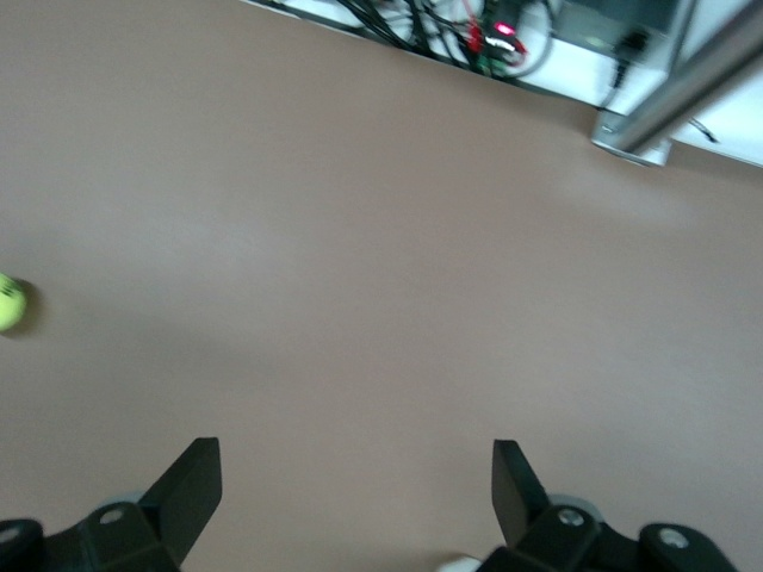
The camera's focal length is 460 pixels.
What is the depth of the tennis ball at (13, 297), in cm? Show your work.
True size ≈ 5.1 cm
Opposite edges: (13, 279), (13, 325)
Size in the image = 325 − 279 = 46 px
Depth = focal length × true size ÷ size in the image = 460 × 5.1 ÷ 46 = 51.0 cm
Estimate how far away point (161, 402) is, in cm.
51.7
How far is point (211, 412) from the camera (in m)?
0.514
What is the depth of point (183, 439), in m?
0.513
